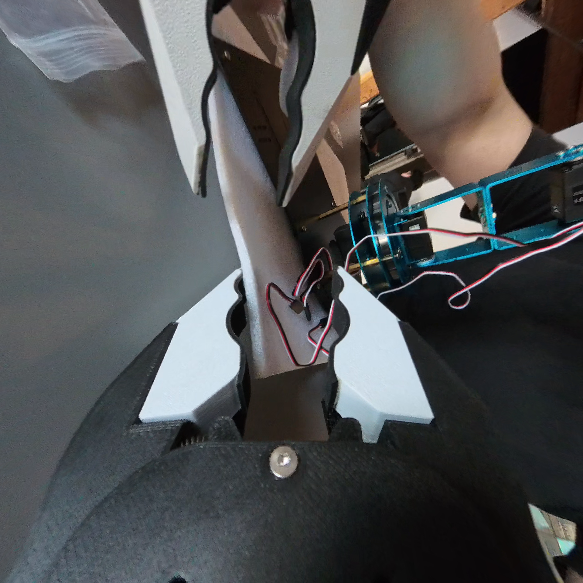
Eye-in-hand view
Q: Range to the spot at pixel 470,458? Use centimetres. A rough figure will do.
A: It's about 5 cm away.
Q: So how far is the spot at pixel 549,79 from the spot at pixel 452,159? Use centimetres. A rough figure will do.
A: Roughly 573 cm.
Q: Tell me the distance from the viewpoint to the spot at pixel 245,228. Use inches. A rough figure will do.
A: Approximately 6 in.
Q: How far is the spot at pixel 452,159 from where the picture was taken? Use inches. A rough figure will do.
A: It's roughly 12 in from the lens.
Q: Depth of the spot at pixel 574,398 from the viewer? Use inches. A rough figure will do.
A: I'd estimate 10 in.
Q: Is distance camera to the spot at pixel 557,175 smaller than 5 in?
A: No.
